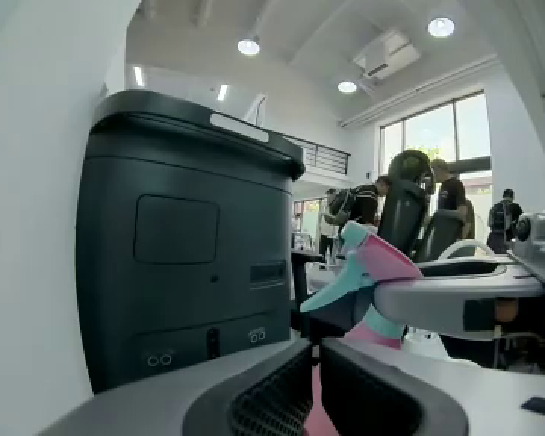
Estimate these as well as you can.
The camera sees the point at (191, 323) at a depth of 43 cm.
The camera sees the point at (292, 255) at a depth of 84 cm.
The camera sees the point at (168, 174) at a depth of 41 cm.
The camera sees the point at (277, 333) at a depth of 58 cm.
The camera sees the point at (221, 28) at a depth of 441 cm.
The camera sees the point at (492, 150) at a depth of 320 cm.
